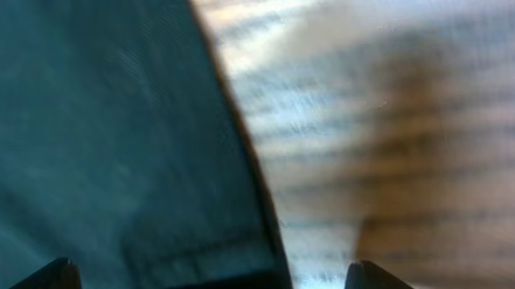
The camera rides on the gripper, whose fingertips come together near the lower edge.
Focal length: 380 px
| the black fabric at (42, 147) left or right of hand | Left. |
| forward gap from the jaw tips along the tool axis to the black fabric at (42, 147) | 4 cm. |
